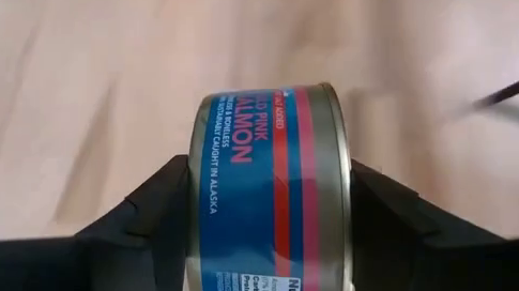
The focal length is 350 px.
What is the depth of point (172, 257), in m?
0.07
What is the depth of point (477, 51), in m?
0.34
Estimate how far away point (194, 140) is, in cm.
10.1
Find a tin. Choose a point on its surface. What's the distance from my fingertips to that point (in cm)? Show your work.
Where the fingertips would meet: pixel (268, 170), depth ≈ 10.9 cm
Tin: pixel (269, 248), depth ≈ 8.8 cm
Forward = object depth − fingertip depth = 8.8 − 10.9 = -2.1 cm
Right of the fingertips ≈ -0.2 cm
Down from the fingertips ≈ 1.6 cm
Distance = √(forward² + right² + down²) = √((-2.1)² + (-0.2)² + 1.6²) = 2.6 cm
